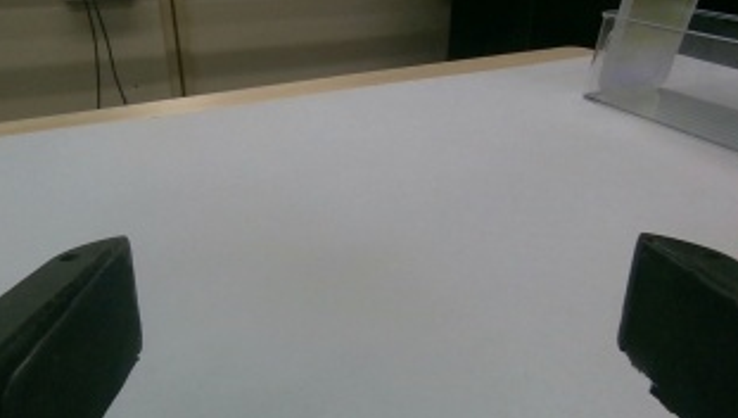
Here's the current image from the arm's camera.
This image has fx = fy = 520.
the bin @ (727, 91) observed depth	39.0 centimeters.
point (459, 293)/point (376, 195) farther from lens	Point (376, 195).
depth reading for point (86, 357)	7.2 centimeters.
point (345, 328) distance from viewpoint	21.3 centimeters.
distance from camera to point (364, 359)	19.9 centimeters.
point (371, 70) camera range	185.3 centimeters.
